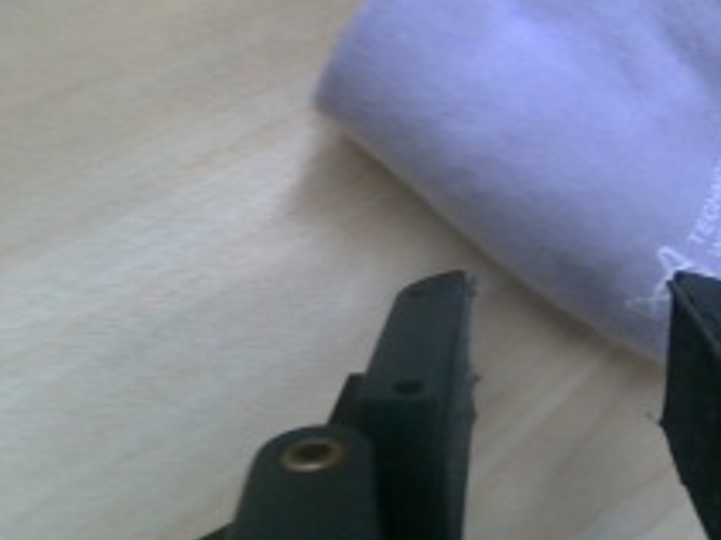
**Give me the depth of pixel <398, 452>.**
7.3 centimetres

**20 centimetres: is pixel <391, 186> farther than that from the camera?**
no

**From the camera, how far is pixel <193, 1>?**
13.5 centimetres

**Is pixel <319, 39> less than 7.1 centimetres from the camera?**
no

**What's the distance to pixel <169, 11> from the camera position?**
13.4 centimetres

